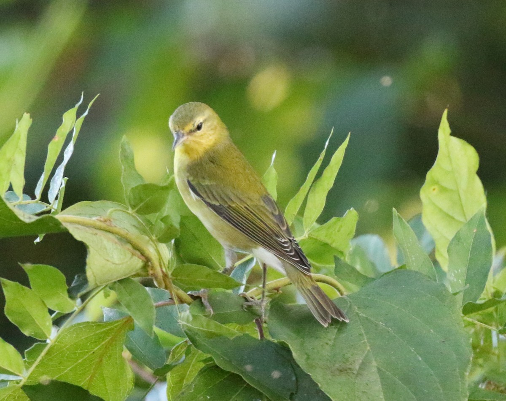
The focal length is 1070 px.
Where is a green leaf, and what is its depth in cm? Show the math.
Pixel: (450, 190)
Edges: (442, 268), (447, 109)
Apparent size = √((447 − 442)² + (268 − 109)²) = 159 px
Real size ≈ 6.1 cm
Depth = focal length × real size / apparent size = 1070 × 6.1 / 159 = 41.1 cm
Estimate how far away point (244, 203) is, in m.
0.525
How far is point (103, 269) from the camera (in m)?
0.323
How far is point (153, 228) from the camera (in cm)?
34.4
